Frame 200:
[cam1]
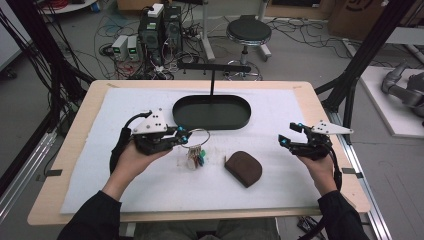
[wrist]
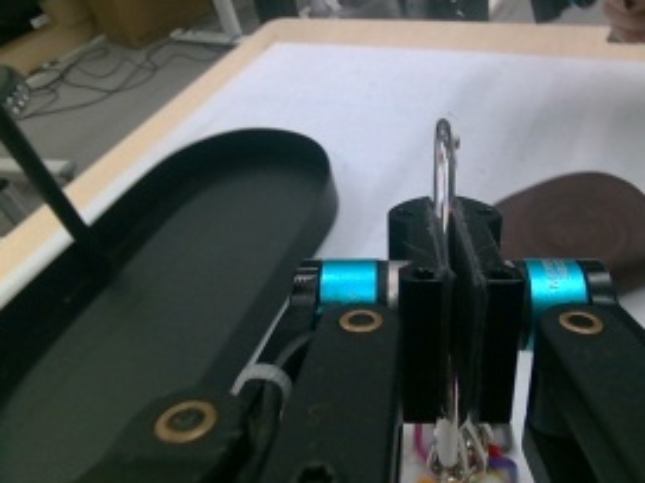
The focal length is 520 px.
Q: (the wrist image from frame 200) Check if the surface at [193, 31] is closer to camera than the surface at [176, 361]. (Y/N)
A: N
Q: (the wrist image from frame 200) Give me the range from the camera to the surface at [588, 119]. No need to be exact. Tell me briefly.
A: About 40 cm from the camera.
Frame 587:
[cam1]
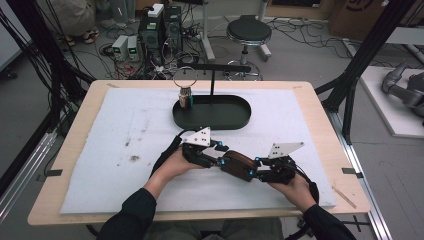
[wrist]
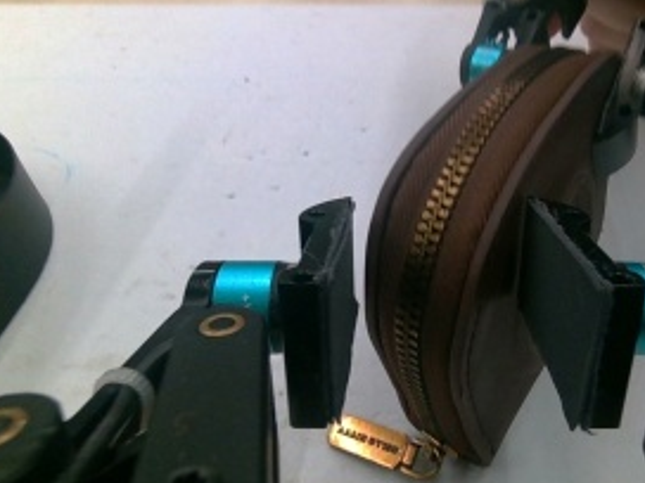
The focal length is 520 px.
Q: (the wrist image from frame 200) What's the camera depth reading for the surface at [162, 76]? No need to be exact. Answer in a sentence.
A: It's roughly 223 cm from the lens.
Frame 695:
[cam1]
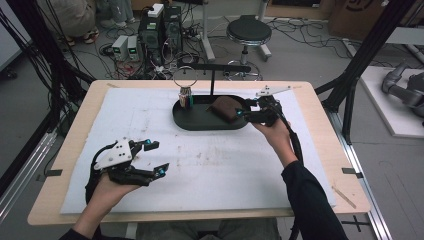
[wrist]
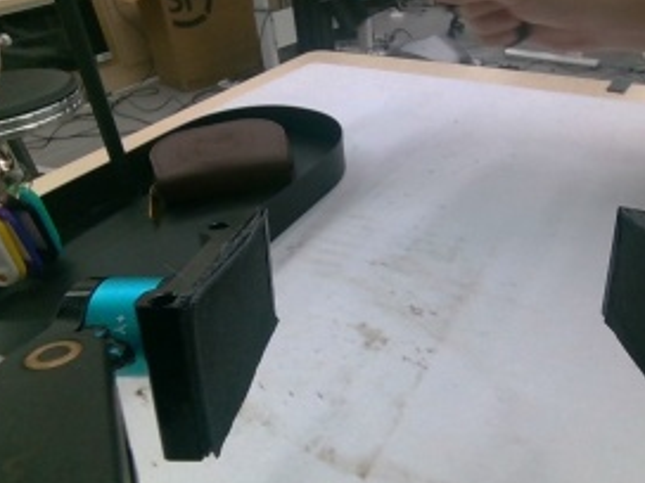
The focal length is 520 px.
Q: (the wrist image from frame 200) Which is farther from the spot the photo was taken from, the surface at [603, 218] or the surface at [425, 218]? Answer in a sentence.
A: That's the surface at [603, 218].
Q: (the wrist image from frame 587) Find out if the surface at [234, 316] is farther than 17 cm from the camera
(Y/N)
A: N
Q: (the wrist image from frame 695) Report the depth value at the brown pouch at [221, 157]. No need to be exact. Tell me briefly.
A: About 41 cm from the camera.
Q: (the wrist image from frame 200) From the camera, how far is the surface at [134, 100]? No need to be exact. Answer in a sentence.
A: It's roughly 212 cm from the lens.
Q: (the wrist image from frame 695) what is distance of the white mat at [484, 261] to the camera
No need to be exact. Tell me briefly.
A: 31 cm, roughly.
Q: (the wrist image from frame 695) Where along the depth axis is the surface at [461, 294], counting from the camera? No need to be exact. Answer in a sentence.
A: The depth is 29 cm.
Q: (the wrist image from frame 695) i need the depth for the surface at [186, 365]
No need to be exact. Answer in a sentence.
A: The depth is 7 cm.
